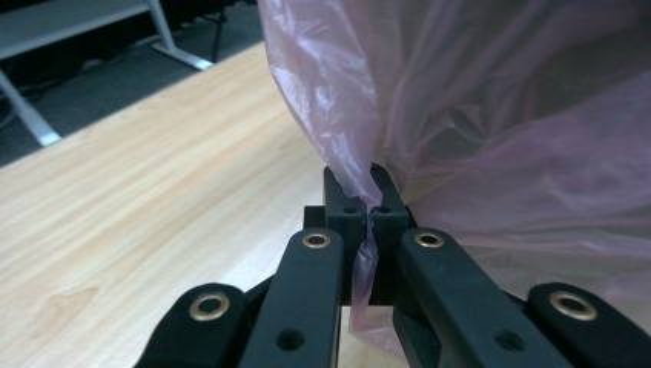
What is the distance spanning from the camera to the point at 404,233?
0.08 meters

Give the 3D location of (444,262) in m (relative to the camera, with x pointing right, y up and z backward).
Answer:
(0.024, -0.016, -0.068)

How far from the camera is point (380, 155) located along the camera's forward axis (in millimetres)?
129

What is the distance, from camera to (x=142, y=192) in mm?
270

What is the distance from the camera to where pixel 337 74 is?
0.373 ft

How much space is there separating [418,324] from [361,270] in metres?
0.02

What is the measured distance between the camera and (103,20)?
156.5cm

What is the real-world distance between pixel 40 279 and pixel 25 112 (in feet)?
5.49

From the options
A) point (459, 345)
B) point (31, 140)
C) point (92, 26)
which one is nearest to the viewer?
point (459, 345)

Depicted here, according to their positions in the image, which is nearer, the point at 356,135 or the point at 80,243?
the point at 356,135

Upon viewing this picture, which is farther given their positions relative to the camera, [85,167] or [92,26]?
[92,26]

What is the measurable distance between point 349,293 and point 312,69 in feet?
0.25

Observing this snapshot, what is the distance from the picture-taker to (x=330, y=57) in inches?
4.50

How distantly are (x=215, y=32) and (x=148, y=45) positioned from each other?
0.40 metres

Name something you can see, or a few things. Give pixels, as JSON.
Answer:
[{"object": "pink bag", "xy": [492, 131]}]

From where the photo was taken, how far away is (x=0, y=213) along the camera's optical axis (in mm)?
259

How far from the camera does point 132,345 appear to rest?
0.618 ft

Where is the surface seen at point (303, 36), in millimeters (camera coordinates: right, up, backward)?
(-8, 52, -117)
